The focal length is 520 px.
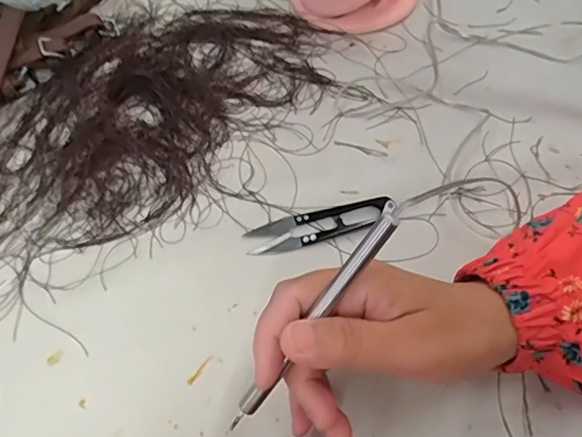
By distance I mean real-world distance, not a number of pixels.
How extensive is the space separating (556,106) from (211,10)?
0.969ft

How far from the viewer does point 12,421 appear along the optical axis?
291mm

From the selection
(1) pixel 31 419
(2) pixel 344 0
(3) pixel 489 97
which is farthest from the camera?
(2) pixel 344 0

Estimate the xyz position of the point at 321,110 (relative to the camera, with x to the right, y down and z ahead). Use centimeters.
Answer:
(2.4, -8.4, 40.5)

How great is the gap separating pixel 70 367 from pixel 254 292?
116 mm

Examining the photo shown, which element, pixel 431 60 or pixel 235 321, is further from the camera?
pixel 431 60

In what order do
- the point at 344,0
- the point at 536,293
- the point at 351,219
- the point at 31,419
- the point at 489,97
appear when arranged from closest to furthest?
1. the point at 536,293
2. the point at 31,419
3. the point at 351,219
4. the point at 489,97
5. the point at 344,0

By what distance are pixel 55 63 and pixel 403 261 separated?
305mm

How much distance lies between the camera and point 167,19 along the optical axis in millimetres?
441

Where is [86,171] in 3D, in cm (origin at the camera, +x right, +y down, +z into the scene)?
(-14.3, -3.3, 37.0)

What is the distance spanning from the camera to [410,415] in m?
0.292

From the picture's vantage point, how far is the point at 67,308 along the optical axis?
0.324 m

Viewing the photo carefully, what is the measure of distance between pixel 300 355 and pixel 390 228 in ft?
0.223

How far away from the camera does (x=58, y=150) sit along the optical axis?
0.377 metres

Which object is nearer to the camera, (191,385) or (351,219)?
(191,385)

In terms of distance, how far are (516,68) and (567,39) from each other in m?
0.060

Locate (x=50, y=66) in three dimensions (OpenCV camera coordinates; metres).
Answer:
(-0.186, -0.118, 0.412)

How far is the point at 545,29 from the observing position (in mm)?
445

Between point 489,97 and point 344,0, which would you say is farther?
point 344,0

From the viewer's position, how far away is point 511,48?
1.428ft

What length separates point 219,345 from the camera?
12.38 inches

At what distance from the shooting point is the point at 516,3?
463mm

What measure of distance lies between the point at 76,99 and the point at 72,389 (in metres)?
0.218
